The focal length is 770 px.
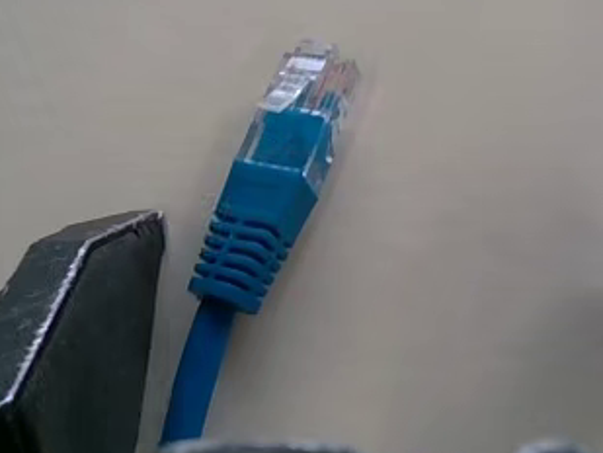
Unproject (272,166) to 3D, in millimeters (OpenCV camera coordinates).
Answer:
(-4, -8, 103)

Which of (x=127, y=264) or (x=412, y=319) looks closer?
(x=127, y=264)

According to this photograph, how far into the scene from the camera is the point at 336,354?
10.7 cm

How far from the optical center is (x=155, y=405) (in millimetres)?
105

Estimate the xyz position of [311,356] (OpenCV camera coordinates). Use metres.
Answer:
(0.002, 0.018, 0.107)

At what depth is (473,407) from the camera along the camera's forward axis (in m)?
0.10

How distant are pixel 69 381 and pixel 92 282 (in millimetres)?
11

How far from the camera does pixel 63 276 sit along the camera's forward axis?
0.07 metres

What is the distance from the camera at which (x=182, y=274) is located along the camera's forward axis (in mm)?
112

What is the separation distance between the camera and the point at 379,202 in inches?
4.45

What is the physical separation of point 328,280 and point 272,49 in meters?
0.04

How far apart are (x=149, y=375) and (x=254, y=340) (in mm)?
15

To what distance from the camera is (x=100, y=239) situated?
0.08 metres

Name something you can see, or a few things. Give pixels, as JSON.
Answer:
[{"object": "blue cable", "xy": [266, 196]}]

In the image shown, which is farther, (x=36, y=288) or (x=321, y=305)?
(x=321, y=305)

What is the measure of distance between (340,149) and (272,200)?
0.062 feet

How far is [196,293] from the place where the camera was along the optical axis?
0.331 ft
